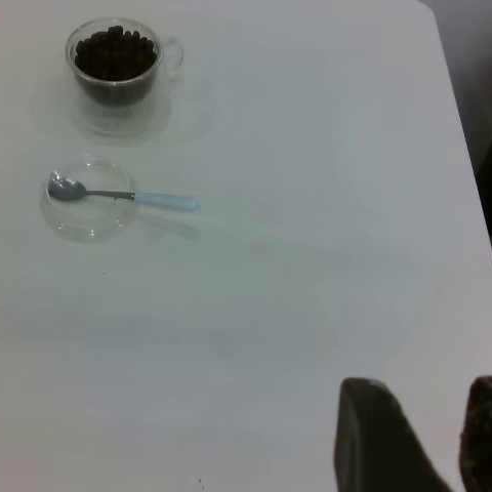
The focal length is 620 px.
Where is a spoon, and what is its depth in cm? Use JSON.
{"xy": [63, 189], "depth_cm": 55.8}
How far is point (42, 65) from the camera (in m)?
0.651
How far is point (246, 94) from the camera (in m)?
0.637
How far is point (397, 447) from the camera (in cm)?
9.6
